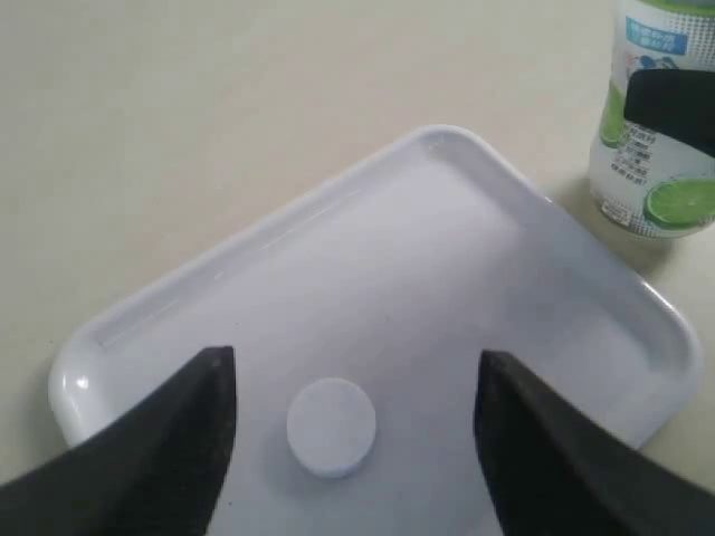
**How wide must the gripper open to fit around the white disc?**
Something like 38 millimetres.

**Where along the depth axis is the white disc, counting from the camera?**
The camera is 247 millimetres from the white disc.

**hey which is further back, the tray or the bottle**
The tray is further away.

